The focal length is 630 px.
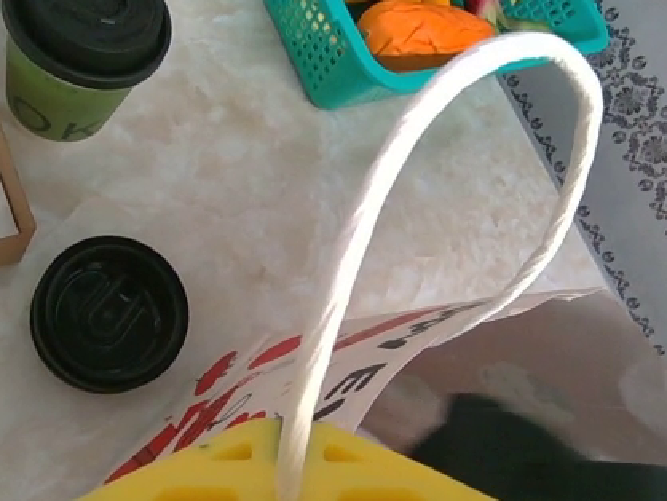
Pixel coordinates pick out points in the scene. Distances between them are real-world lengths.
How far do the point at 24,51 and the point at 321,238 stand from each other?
26.1 centimetres

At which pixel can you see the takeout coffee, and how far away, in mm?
(85,37), 302 mm

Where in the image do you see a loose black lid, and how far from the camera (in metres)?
(109, 313), 0.366 metres

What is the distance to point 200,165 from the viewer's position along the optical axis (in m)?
0.458

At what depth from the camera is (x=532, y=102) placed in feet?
2.530

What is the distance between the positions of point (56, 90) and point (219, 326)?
7.32 inches

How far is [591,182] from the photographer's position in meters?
0.751

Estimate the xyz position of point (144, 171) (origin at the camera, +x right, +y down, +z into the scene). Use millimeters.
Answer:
(-133, -55, 430)

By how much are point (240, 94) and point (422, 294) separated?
0.223 meters

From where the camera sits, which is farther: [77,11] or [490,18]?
[490,18]

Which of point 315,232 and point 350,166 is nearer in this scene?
point 315,232

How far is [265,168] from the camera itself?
1.604 ft

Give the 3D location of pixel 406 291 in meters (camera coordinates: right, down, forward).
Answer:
(0.059, 0.033, 0.528)

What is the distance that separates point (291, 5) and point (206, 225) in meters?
0.199

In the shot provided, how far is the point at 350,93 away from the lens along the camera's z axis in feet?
1.620

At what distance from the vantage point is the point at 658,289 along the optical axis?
733 millimetres

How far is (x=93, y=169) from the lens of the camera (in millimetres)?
410

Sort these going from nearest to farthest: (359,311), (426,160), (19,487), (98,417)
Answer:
(19,487) → (98,417) → (359,311) → (426,160)

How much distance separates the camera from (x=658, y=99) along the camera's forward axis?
0.670m
